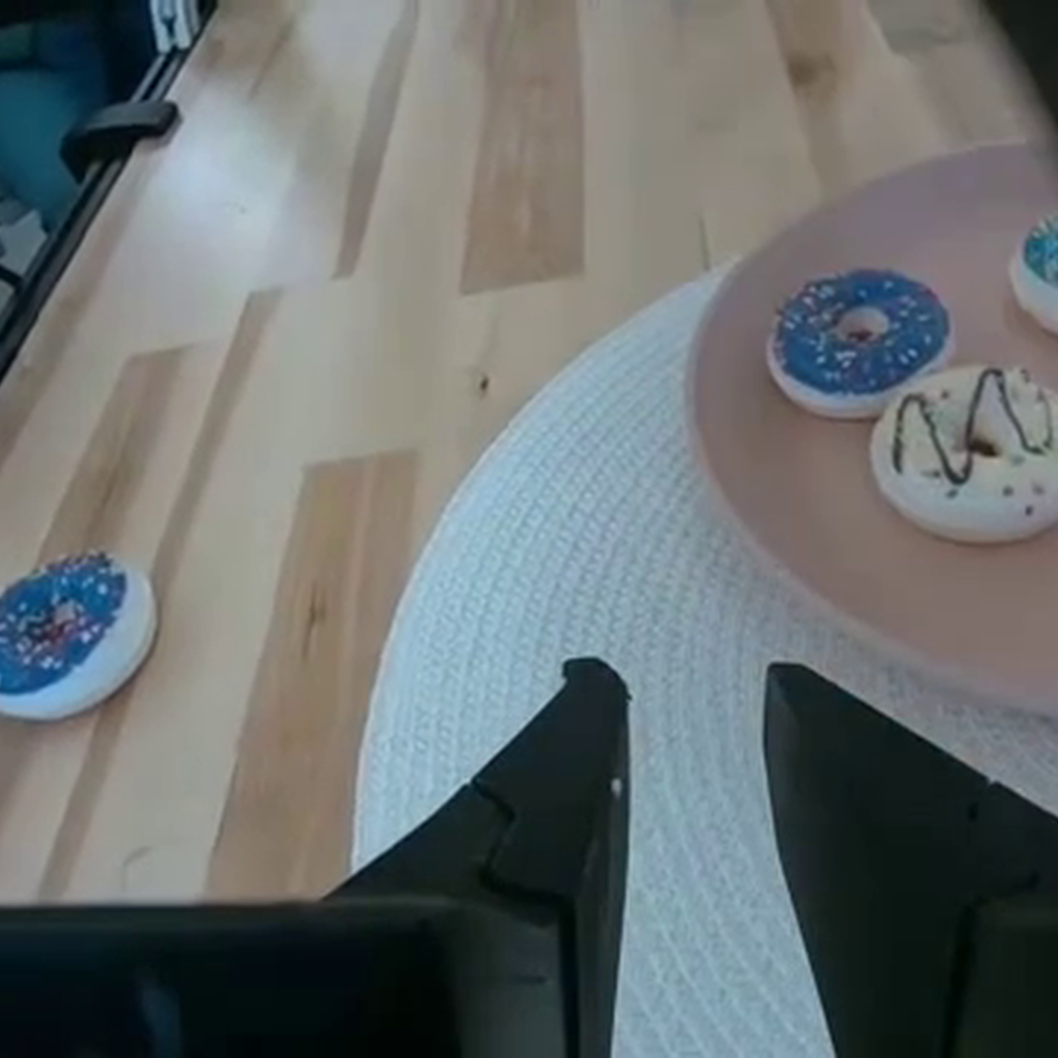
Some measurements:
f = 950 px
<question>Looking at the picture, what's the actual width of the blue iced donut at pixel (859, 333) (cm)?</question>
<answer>approx. 4.8 cm</answer>
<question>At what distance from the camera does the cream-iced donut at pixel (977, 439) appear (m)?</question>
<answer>approx. 0.228 m</answer>
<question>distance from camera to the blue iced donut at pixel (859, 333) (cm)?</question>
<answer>approx. 25.7 cm</answer>
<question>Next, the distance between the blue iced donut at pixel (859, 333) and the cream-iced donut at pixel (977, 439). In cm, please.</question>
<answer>approx. 4.8 cm</answer>
